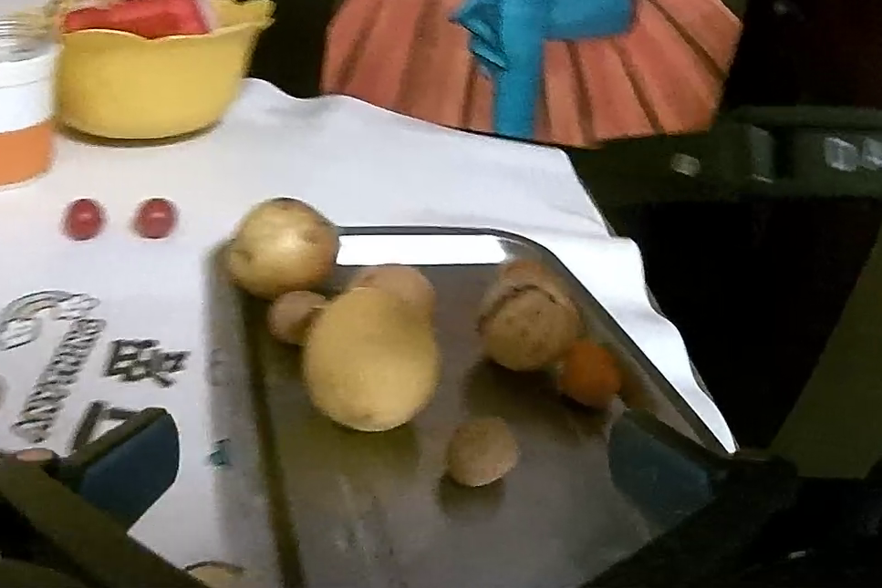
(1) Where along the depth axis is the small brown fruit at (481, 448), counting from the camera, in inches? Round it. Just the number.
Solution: 10
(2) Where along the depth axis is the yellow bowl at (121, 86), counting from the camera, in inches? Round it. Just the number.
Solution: 18
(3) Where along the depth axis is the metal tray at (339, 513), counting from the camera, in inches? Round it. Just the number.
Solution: 9
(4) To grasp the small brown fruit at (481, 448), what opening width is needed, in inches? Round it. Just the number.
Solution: 1
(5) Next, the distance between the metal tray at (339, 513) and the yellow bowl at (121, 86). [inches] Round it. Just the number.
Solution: 14
